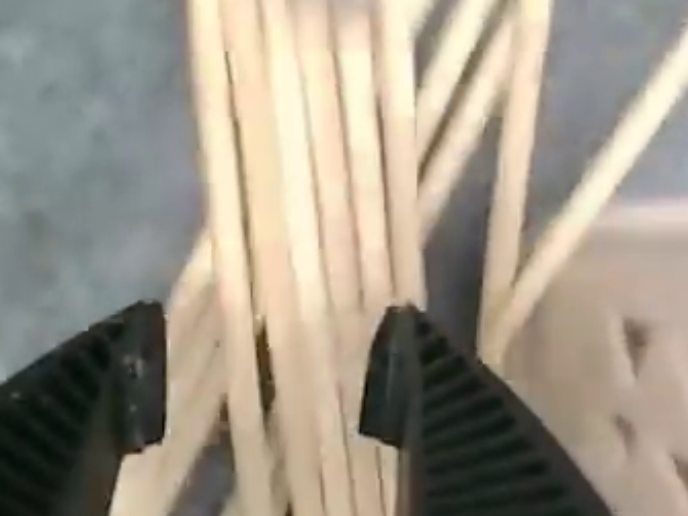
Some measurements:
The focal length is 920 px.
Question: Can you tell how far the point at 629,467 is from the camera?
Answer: 15.6 cm

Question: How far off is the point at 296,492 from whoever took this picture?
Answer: 17.2 cm

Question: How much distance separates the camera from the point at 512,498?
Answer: 9.8 cm

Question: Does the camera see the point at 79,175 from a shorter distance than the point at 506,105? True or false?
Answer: True

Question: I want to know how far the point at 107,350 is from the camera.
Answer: 12.0 cm

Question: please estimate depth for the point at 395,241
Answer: 16.4 cm

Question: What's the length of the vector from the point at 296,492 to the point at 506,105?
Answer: 7.9 cm

